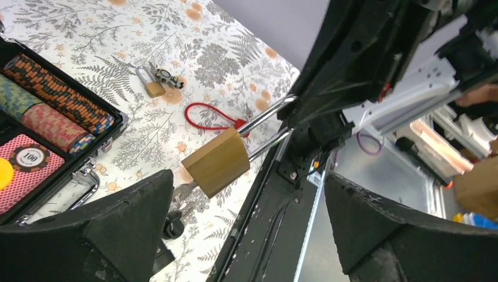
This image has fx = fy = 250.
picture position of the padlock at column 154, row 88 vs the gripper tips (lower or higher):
Higher
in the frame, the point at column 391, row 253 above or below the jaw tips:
Below
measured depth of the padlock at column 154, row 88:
48.4 cm
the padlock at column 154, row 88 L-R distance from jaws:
Left 18.2 cm
